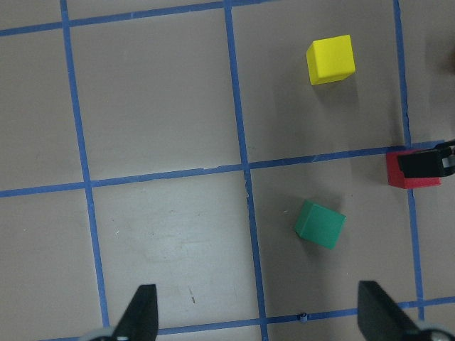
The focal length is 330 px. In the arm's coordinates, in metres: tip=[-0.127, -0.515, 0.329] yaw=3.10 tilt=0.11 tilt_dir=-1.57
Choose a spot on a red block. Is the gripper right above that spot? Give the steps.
Red block: at (397, 180)
Going straight down, the gripper lands at: (240, 208)
Offset right in the image ≈ 0.220 m
Offset up in the image ≈ 0.037 m
Image right, in the arm's axes = (cos(yaw), sin(yaw)) = (cos(3.10), sin(3.10)) = (-0.999, 0.042)
Image up, in the arm's axes = (-sin(yaw), cos(yaw)) = (-0.042, -0.999)
Move = offset right · image right + offset up · image up = 0.220 · (-0.999, 0.042) + 0.037 · (-0.042, -0.999) = (-0.221, -0.028) m
Target = tip + move = (-0.127, -0.515) + (-0.221, -0.028) = (-0.348, -0.543) m
Distance to move = √((-0.221)² + (-0.028)²) = 0.223 m
Lined up (within 0.02 m)? 0.223 ≥ 0.02, so no
